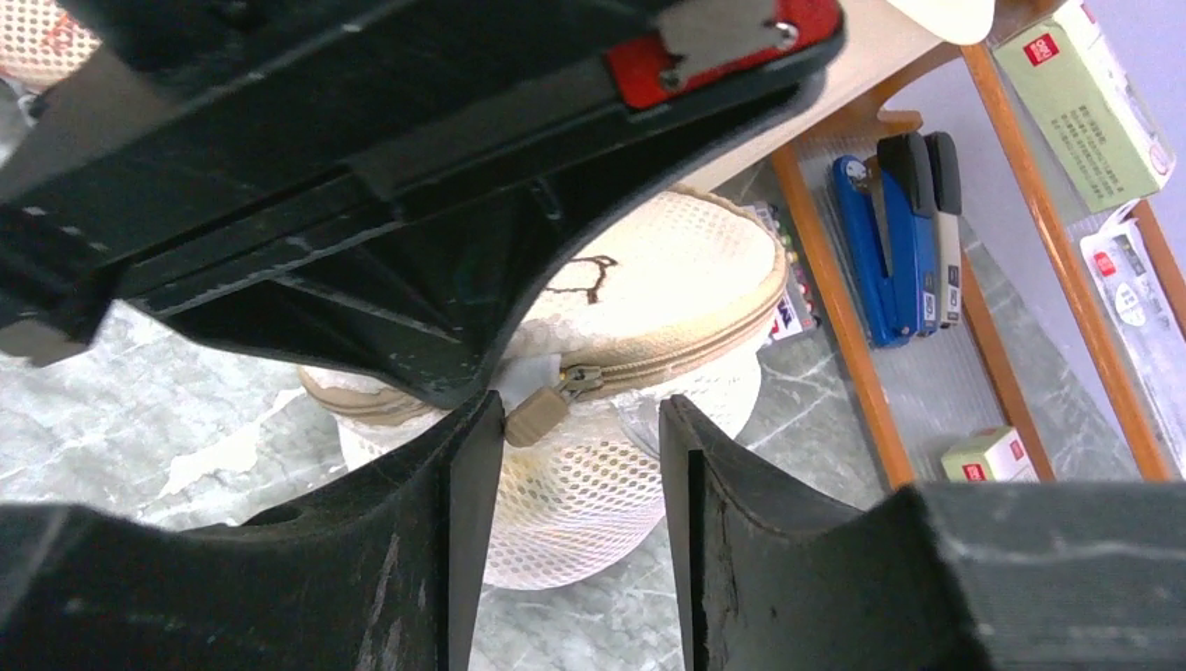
**Question:** Which direction, left or right, would you tug the blue stapler @ [883, 185] to get it nearer the middle of the image?
[A] right
[B] left
**Answer:** [B] left

**Question:** If the camera had to face away from the blue stapler @ [883, 185], which way would it rotate, right or left?
[A] left
[B] right
**Answer:** [A] left

